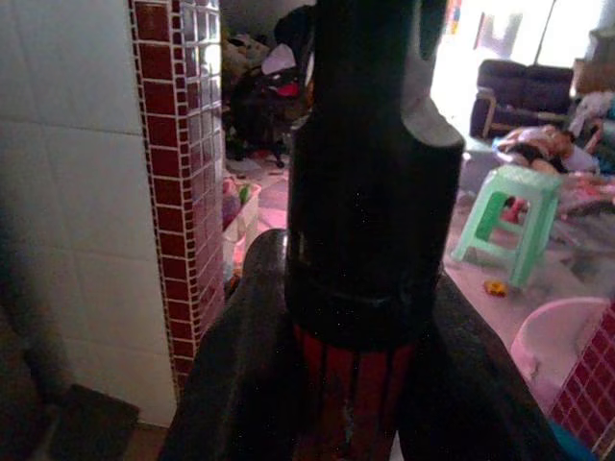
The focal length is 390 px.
Question: how about point (x=184, y=100), is it farther than 0.3 m from the camera
(Y/N)
Answer: Y

Question: How far are point (x=145, y=88) and point (x=104, y=260) from each other?
Answer: approx. 0.359 m

Question: Find the real distance, not the image one, between point (x=360, y=313) and point (x=392, y=33).
Answer: approx. 0.039 m

Question: Give me the depth of point (x=145, y=88).
Answer: approx. 0.585 m

Question: What's the distance between point (x=205, y=231) and point (x=184, y=100)?
Answer: approx. 0.258 m

Question: Is point (x=392, y=33) nearer than 0.1 m to the camera or not? (Y/N)
Answer: Y

